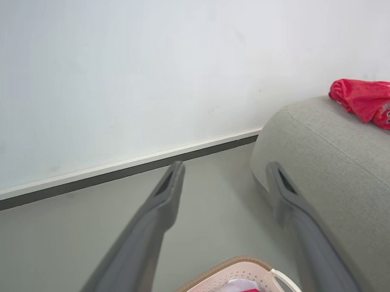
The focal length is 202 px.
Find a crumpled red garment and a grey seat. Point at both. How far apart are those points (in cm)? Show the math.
Crumpled red garment: pixel (377, 104), depth ≈ 41.1 cm
Grey seat: pixel (369, 192), depth ≈ 36.7 cm
Difference in the image plane ≈ 18.2 cm
Depth difference = 41.1 − 36.7 = 4.4 cm
Total distance = √(difference in the image plane² + depth difference²) = √(18.2² + 4.4²) = 18.7 cm
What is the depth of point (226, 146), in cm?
87.0
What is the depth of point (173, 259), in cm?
51.8
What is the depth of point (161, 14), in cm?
46.1
